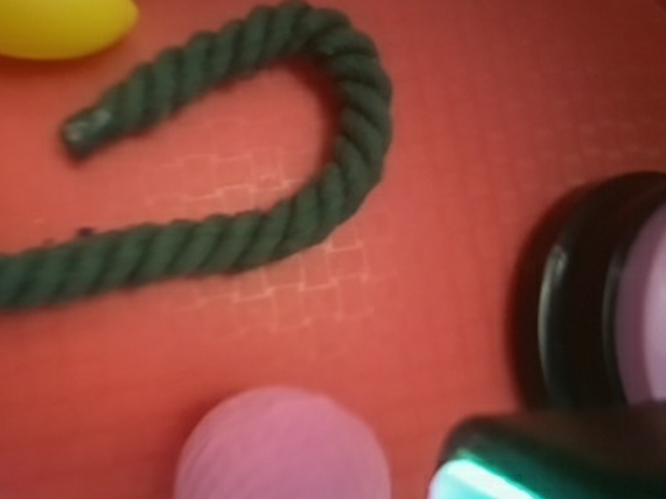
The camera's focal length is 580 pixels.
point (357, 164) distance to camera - 136 mm
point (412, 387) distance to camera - 147 mm
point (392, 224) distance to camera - 151 mm
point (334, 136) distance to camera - 146 mm
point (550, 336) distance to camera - 149 mm
